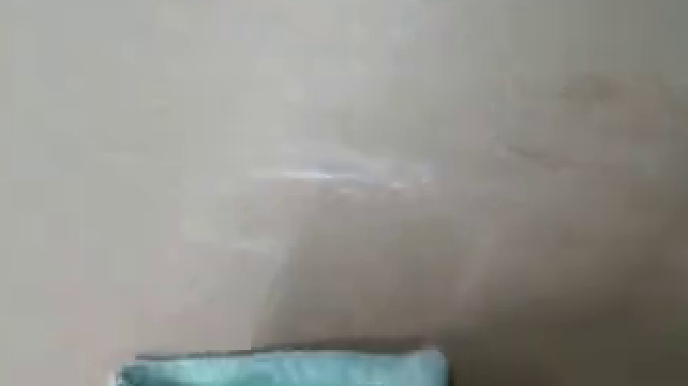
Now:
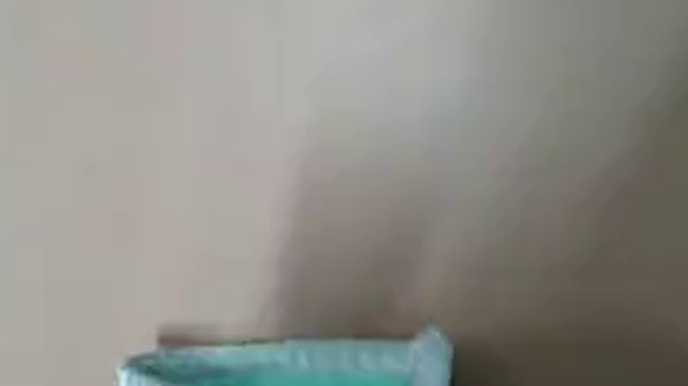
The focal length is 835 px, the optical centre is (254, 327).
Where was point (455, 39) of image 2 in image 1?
out of view
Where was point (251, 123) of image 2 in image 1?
out of view
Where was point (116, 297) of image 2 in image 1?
out of view
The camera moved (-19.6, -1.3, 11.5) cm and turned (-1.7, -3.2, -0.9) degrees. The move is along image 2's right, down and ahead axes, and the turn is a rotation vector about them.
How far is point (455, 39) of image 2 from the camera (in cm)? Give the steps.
Match in image 1: out of view, so can't triangulate
Depth by eye ≈ 10.8 cm
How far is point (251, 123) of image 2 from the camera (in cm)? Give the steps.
Match in image 1: out of view, so can't triangulate
Depth by eye ≈ 12.9 cm
